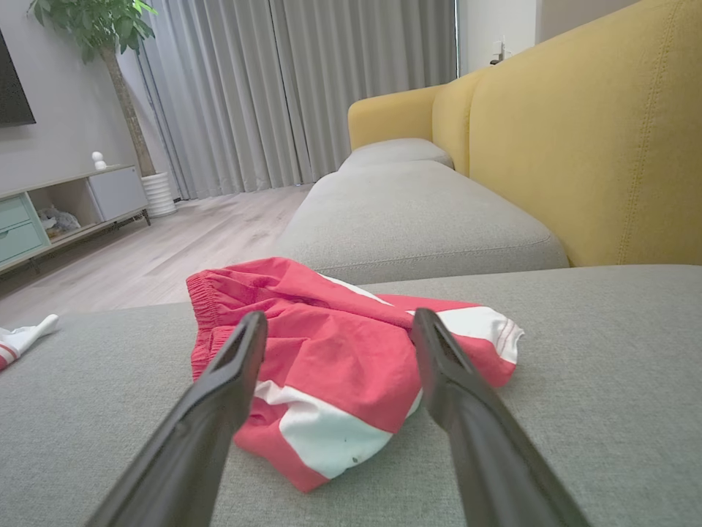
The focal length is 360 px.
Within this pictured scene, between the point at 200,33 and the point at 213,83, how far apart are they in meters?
0.417

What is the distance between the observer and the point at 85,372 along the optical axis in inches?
12.93

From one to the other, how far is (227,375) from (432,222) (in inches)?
26.15

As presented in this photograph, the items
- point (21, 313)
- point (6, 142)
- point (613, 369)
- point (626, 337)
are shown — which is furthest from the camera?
point (6, 142)

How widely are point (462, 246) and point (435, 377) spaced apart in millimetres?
578

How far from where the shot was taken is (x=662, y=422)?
20.7cm

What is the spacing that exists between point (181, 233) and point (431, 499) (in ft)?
8.647

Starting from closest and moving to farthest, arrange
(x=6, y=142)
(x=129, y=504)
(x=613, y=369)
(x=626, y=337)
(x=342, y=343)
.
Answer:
(x=129, y=504), (x=342, y=343), (x=613, y=369), (x=626, y=337), (x=6, y=142)

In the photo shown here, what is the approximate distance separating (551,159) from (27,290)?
7.912 ft

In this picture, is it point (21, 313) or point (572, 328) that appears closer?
point (572, 328)

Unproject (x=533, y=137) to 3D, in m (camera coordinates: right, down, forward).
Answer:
(0.405, -0.278, 0.838)

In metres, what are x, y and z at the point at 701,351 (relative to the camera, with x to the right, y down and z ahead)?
(0.257, 0.064, 0.261)

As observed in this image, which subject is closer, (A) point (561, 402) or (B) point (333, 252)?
(A) point (561, 402)

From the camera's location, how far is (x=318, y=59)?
3377mm

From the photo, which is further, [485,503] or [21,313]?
[21,313]

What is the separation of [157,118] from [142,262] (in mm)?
2339

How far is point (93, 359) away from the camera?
352mm

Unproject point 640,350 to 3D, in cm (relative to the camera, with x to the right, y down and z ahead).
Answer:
(21.6, 6.5, 26.9)

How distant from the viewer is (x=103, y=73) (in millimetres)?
3032

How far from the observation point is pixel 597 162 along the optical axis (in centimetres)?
57.9

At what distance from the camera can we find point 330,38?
331.5cm

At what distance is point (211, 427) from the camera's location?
68 millimetres

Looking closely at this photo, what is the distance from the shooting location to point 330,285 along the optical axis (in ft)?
0.971
